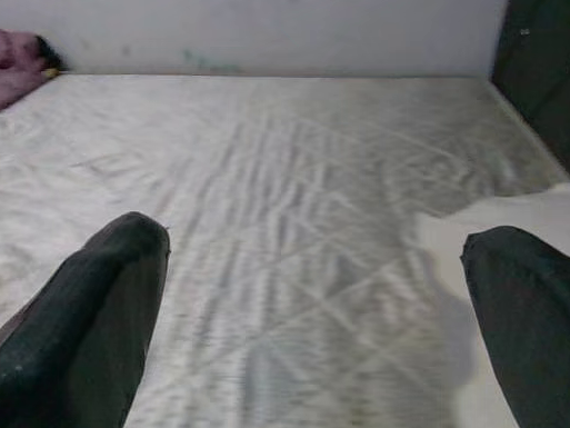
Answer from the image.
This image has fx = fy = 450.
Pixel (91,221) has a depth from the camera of 74.6cm.
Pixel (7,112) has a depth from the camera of 114.7cm.
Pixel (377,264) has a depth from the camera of 65.1cm.
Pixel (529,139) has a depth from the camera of 94.1cm.
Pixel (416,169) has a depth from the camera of 86.1cm.
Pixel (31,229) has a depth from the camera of 73.4cm.
